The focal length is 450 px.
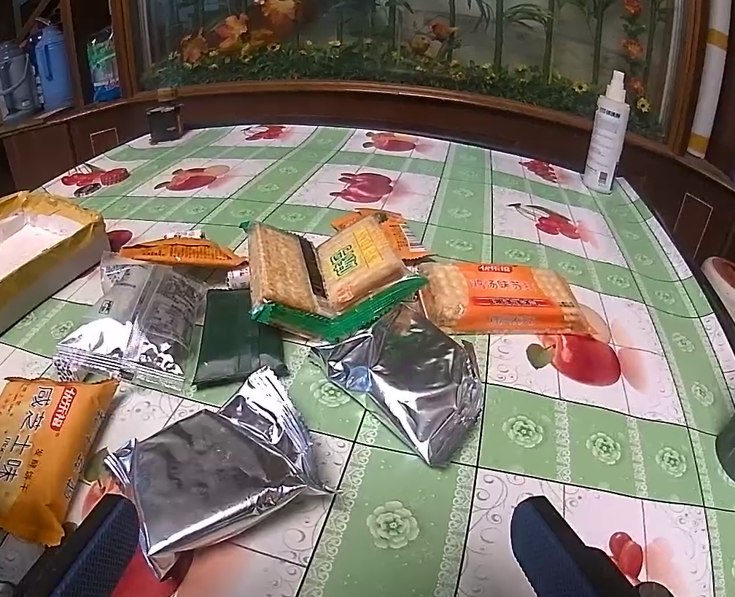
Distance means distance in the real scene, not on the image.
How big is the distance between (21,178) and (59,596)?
195.9 centimetres

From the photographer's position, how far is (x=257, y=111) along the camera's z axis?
1.291m

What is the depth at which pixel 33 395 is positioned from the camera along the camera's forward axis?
18.4cm

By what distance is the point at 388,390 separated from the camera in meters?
0.212

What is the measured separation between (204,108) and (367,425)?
4.571ft

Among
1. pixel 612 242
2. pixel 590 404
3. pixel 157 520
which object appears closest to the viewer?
pixel 157 520

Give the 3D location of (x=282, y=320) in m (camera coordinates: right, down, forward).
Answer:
(-0.046, 0.012, 0.244)

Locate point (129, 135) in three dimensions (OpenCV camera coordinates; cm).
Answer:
(-82.6, -62.2, 138.1)

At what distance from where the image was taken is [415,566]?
154 mm

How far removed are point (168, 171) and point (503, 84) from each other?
103.5cm

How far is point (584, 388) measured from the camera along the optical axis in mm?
244

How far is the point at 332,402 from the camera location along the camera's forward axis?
22.5 cm

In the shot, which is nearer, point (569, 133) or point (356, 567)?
point (356, 567)

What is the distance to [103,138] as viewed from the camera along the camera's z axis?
1.336 meters

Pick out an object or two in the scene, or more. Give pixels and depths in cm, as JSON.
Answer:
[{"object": "green cracker pack", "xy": [333, 283], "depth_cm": 26.8}, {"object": "orange cracker pack", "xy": [501, 297], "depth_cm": 27.7}, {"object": "white spray bottle", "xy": [607, 137], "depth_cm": 50.7}]

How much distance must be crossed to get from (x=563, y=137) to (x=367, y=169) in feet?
2.979

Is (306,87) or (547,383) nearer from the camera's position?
(547,383)

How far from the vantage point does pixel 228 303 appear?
0.274m
